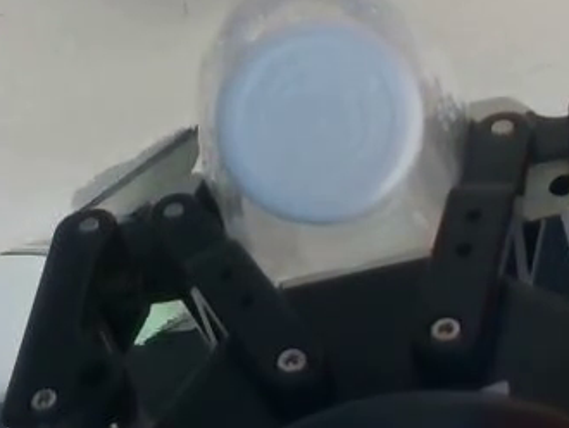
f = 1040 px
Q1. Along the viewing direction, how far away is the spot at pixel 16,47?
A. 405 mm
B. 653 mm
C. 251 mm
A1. A

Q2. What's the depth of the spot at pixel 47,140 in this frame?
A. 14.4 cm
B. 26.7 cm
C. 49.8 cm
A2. C

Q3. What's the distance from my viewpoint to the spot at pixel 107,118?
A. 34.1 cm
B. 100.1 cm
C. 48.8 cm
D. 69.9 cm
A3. C

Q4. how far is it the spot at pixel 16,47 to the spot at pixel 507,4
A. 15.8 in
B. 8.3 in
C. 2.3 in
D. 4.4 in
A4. B

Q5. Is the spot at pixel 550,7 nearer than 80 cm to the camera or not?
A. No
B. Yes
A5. B

